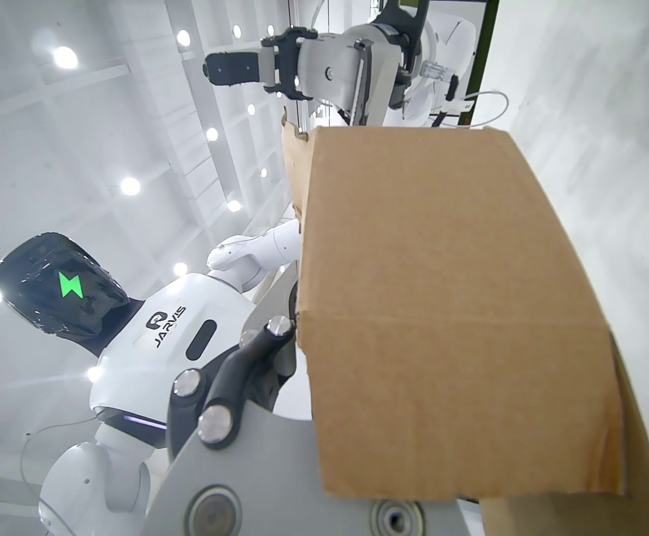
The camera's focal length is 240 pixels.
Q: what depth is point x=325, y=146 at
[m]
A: Relative to the camera, point x=325, y=146 sits at a depth of 0.087 m.
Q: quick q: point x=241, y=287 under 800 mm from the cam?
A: Yes
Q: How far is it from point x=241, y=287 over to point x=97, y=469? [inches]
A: distance from point x=241, y=287 to point x=97, y=469 is roughly 14.9 in
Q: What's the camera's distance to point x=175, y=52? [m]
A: From the viewpoint of this photo, point x=175, y=52 is 3.632 m away.
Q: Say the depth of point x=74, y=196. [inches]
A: The distance from the camera to point x=74, y=196 is 118.6 in.
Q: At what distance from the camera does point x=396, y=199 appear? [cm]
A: Looking through the camera, point x=396, y=199 is about 7.3 cm away.
